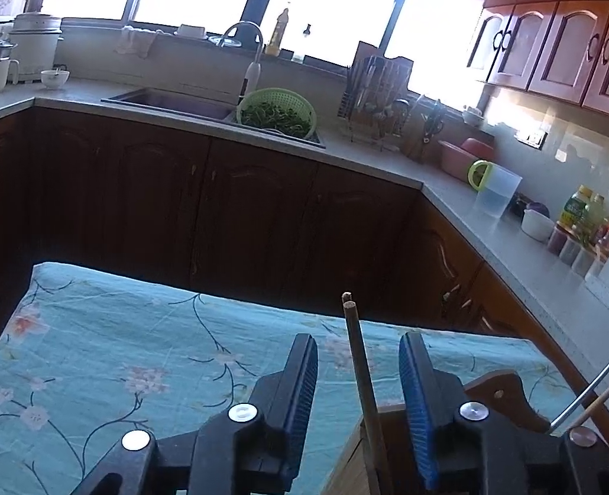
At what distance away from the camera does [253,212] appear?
3.948 feet

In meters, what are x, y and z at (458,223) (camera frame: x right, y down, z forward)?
(0.418, -0.067, 0.935)

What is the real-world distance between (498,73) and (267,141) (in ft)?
3.34

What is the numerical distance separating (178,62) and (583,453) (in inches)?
67.78

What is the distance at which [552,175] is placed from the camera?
123.2cm

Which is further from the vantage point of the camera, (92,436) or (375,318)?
(375,318)

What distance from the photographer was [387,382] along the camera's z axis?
0.39 metres

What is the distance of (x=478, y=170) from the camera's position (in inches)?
43.30

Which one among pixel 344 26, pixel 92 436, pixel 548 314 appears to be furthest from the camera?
pixel 344 26

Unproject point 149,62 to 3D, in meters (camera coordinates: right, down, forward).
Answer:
(-0.722, -0.814, 1.386)

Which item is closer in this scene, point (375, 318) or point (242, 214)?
point (242, 214)

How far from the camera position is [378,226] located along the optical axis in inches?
49.82

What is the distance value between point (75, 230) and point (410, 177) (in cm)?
122.4

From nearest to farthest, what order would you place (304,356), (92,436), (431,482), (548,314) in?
(431,482), (304,356), (92,436), (548,314)

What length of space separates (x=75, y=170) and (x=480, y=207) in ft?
4.54

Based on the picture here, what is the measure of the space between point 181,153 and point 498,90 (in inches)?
65.66

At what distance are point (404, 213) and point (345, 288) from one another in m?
0.36

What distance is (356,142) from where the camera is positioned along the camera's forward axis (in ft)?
4.77

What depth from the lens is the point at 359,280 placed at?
1369 mm

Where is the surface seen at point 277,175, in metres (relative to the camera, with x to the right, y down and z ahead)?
(-0.088, -0.228, 1.150)

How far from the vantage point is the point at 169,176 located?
1.11 metres

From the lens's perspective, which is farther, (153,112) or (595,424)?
(153,112)

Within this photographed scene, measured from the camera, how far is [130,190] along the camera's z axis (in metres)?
1.12
